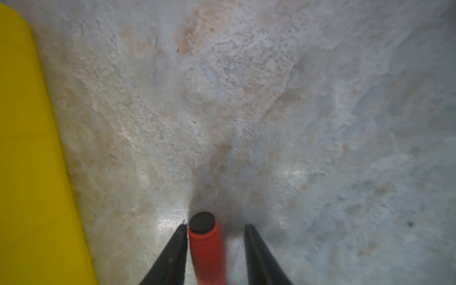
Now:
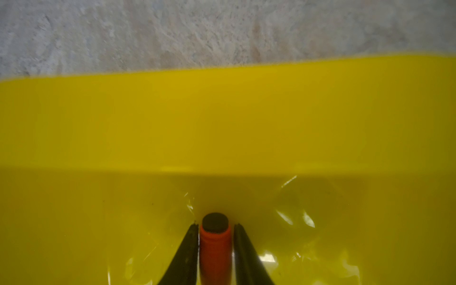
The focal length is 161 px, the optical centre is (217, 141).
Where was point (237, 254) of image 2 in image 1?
on the gripper
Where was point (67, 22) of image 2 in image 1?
out of view
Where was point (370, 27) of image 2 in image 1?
out of view
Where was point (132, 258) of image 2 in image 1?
out of view
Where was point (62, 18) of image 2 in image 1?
out of view
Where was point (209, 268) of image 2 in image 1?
moved
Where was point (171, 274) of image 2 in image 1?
on the gripper
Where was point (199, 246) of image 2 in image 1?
on the gripper
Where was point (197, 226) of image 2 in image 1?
on the gripper
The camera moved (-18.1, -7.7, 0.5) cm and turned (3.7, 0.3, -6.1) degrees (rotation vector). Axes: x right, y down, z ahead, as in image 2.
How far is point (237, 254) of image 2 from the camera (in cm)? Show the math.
Same point in image 1: it moves with the camera, so can't triangulate
Estimated depth ~ 7.6 cm
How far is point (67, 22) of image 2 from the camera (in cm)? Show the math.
Same point in image 1: out of view, so can't triangulate
Estimated depth ~ 10.5 cm
